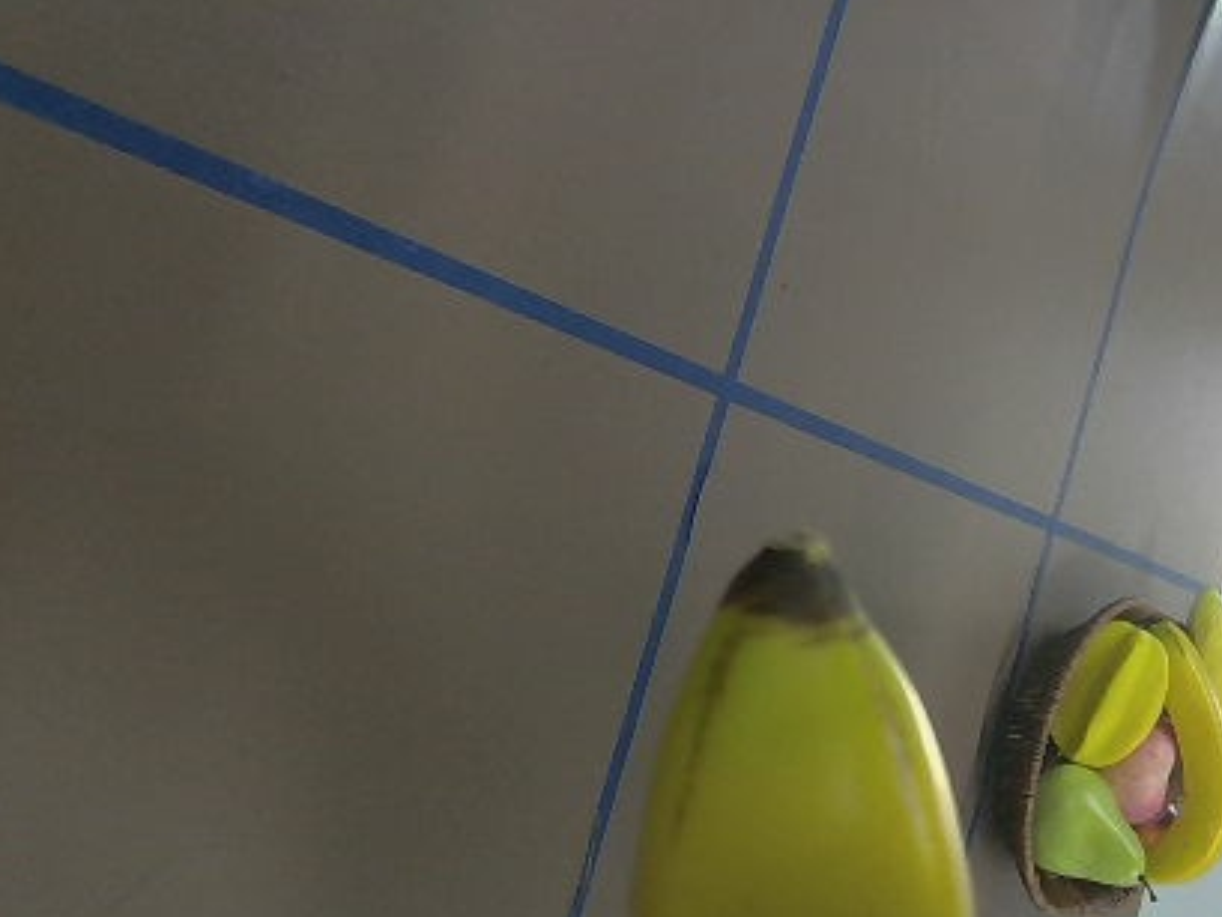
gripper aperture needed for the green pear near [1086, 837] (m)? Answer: Approximately 0.068m.
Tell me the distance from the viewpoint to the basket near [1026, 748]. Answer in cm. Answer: Approximately 93.8cm.
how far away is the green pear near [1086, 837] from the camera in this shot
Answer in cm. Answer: 95.8cm, roughly.
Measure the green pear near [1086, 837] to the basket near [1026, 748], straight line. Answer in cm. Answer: Around 8.4cm.
